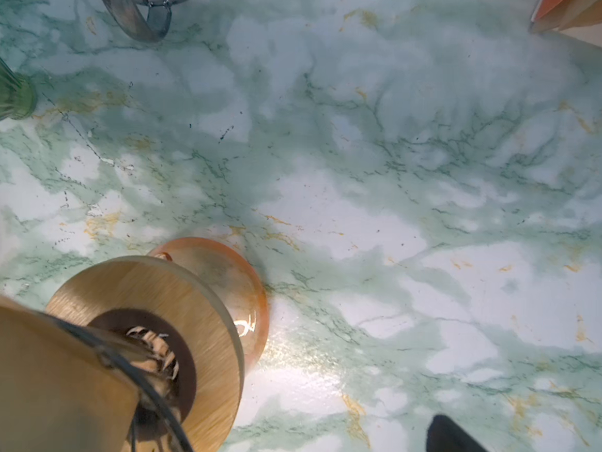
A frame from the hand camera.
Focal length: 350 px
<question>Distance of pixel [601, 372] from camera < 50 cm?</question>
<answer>yes</answer>
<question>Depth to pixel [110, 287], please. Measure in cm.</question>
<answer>14.4 cm</answer>
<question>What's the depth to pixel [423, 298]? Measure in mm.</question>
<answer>243 mm</answer>
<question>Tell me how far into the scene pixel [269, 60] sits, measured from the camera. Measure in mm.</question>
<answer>229 mm</answer>
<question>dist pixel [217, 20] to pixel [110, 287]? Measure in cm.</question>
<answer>17.6 cm</answer>
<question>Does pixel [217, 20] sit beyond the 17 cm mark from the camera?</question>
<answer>yes</answer>
